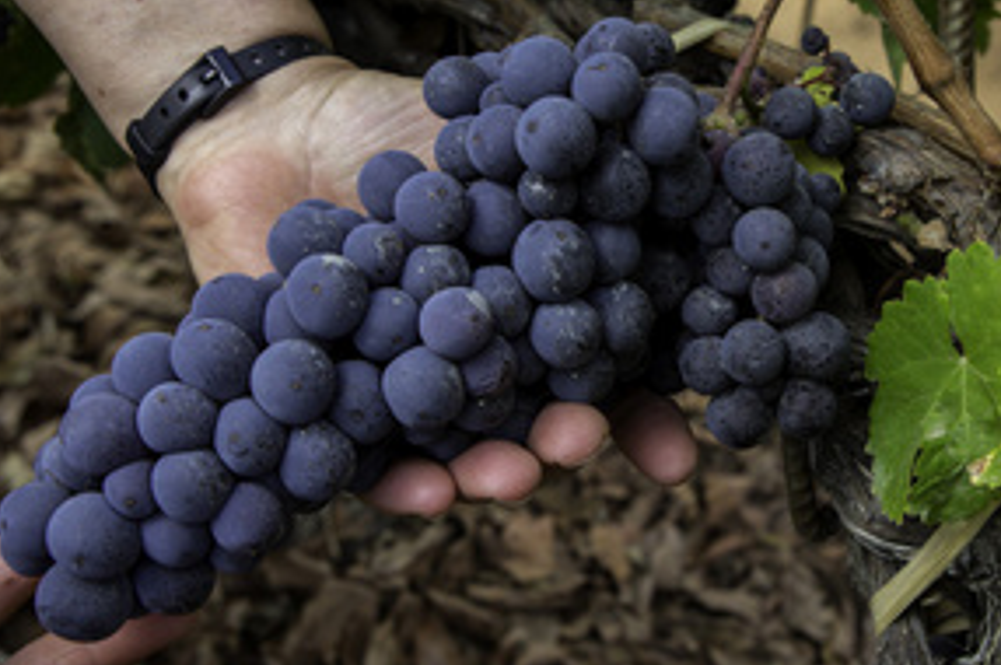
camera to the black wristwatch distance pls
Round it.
41 cm
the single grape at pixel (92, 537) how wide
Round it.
2 cm
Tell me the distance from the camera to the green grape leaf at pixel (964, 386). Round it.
31 cm
